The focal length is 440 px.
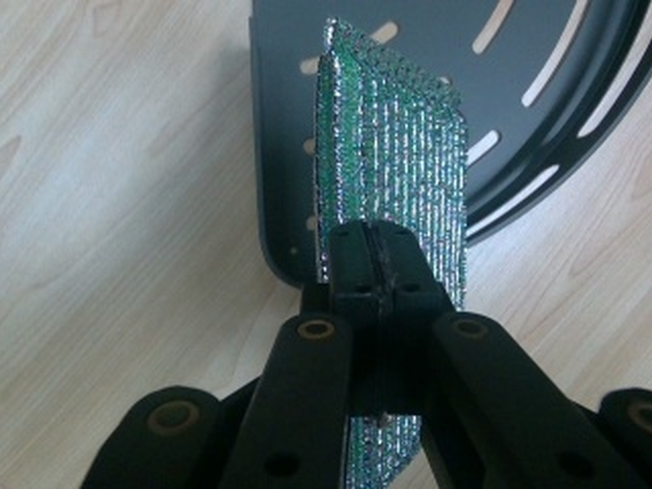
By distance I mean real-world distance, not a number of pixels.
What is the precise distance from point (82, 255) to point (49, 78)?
0.090 metres

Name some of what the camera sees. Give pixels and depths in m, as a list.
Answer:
- slotted tray [598, 62]: 0.244 m

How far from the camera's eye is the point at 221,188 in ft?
0.766

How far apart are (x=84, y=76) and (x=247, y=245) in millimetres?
117

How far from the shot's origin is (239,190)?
0.770 feet

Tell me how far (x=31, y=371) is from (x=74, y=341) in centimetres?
2.8

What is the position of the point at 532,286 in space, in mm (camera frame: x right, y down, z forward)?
(121, 24, 257)

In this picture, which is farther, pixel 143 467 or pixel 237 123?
pixel 237 123

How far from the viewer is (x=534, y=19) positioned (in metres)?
0.240

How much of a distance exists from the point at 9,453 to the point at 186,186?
0.173m

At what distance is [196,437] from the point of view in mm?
55

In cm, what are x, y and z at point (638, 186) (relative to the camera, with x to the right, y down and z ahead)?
(18.4, -3.4, 25.8)

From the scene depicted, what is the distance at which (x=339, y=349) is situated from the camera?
6.9cm

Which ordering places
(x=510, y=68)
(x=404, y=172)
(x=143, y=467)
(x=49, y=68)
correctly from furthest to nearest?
(x=510, y=68), (x=49, y=68), (x=404, y=172), (x=143, y=467)

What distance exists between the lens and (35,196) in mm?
224

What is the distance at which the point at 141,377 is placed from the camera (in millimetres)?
240

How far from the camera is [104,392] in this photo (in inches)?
9.38

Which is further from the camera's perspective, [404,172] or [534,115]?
[534,115]
